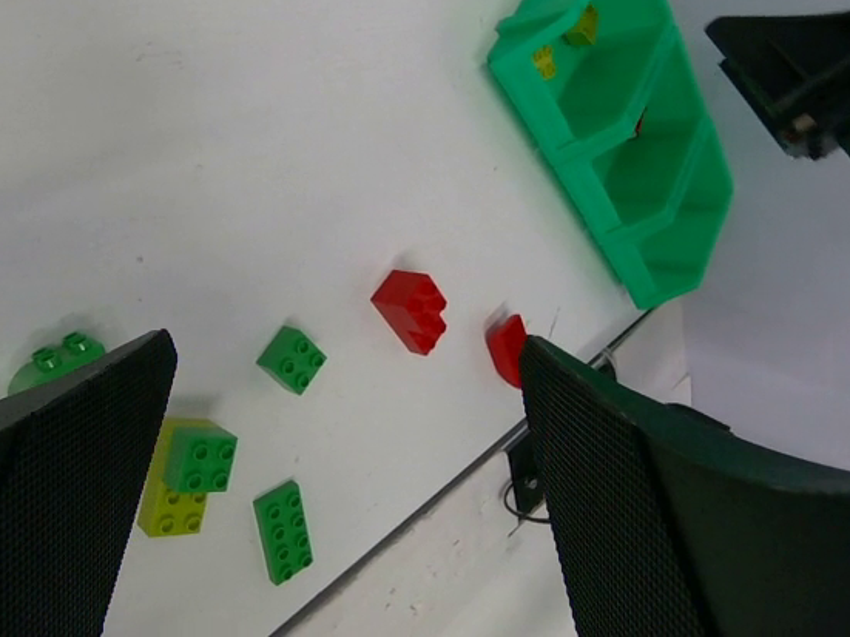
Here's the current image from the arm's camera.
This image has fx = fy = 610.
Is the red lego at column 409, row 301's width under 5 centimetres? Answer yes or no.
no

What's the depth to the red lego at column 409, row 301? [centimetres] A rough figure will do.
43 centimetres.

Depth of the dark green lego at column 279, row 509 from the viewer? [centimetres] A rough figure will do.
Depth: 40 centimetres.

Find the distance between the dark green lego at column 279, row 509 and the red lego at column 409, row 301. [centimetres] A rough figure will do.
About 17 centimetres apart.

